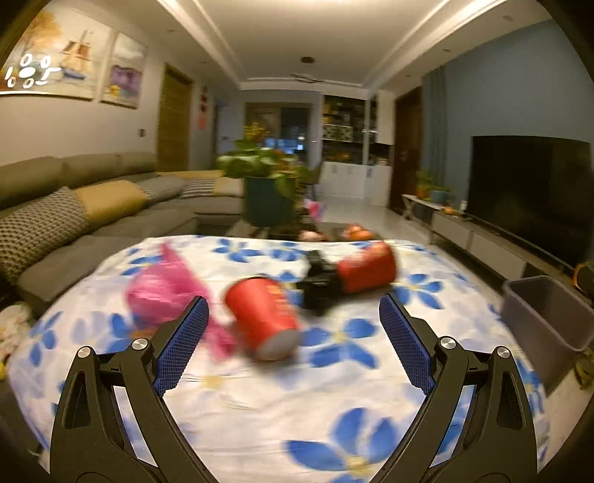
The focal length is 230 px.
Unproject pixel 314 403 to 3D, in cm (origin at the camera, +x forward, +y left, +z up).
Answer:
(16.7, -1.7, -15.3)

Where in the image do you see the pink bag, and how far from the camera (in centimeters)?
[167, 294], 19.5 centimeters

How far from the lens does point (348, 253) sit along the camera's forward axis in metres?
0.486

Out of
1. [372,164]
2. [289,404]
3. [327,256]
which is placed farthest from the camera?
[372,164]

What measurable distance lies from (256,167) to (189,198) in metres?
1.591

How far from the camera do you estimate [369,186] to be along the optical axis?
4506 mm

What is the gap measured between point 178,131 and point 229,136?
2.022 meters

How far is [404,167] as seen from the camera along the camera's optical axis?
362.0 centimetres

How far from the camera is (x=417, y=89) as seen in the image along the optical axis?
110.04 inches

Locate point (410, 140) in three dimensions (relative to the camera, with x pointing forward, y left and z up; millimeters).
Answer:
(3333, -2010, 1689)

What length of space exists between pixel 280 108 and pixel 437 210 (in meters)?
3.945

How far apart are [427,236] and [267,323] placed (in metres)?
2.835

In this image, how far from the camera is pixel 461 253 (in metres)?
1.909

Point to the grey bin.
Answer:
[550,312]

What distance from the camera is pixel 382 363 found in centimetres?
20.7

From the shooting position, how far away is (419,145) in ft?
10.007

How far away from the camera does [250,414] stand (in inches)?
5.86

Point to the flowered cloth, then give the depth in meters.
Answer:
(260, 390), 0.177 meters

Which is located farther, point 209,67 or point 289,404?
point 209,67

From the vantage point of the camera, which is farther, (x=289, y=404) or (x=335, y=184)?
(x=335, y=184)
